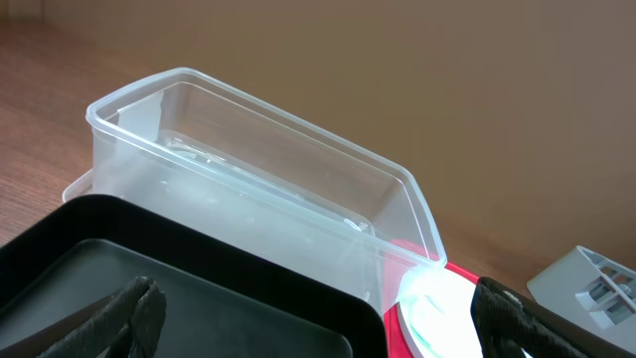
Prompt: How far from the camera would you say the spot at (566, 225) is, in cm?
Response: 63.3 cm

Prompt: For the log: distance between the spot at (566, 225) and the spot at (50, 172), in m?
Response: 0.821 m

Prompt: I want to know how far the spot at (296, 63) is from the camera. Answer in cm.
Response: 55.2 cm

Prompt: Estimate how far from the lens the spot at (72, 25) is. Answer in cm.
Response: 56.3 cm

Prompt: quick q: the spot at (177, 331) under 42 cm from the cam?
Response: yep

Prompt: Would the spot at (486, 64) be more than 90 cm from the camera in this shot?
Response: nope

